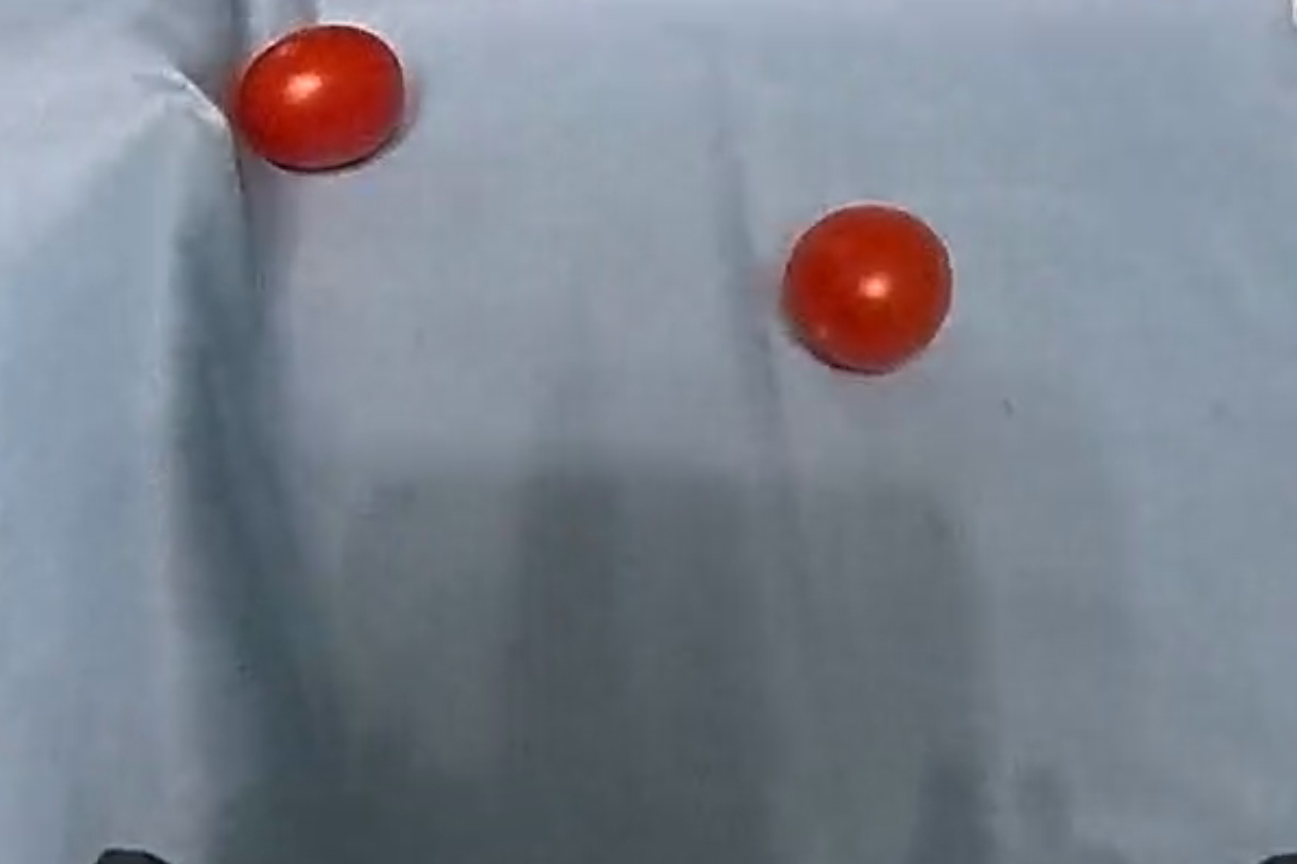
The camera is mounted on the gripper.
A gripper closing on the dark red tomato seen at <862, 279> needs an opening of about 2.8 centimetres.
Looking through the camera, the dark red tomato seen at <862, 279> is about 21.2 centimetres away.
